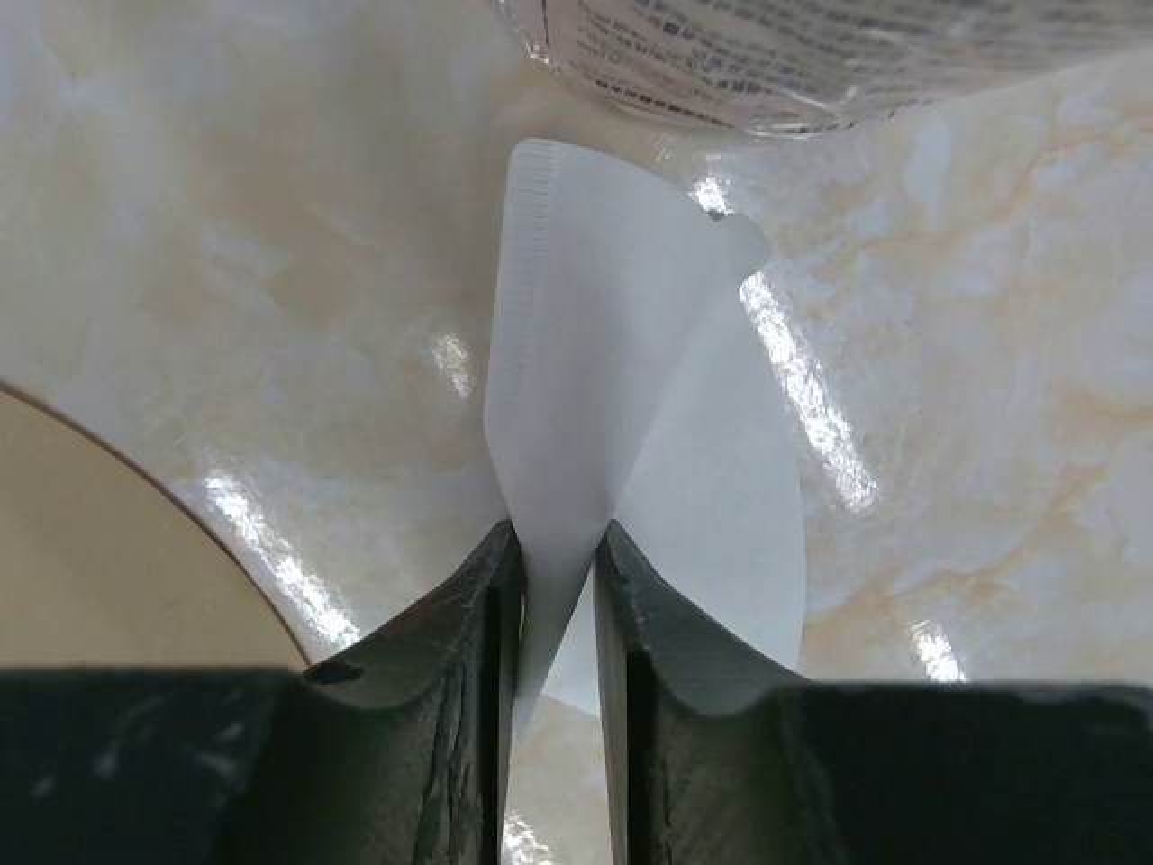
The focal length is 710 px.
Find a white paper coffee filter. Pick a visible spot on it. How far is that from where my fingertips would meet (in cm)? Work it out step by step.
Where the fingertips would meet: pixel (558, 534), depth ≈ 14.9 cm
White paper coffee filter: pixel (635, 409), depth ≈ 13.2 cm
Forward = object depth - fingertip depth = 13.2 - 14.9 = -1.7 cm
Right of the fingertips ≈ 1.5 cm
Down from the fingertips ≈ -2.5 cm
Straight-line distance = sqrt(forward^2 + right^2 + down^2) = sqrt((-1.7)^2 + 1.5^2 + (-2.5)^2) = 3.4 cm
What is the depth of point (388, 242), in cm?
13.2
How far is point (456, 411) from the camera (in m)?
0.143
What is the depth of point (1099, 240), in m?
0.132
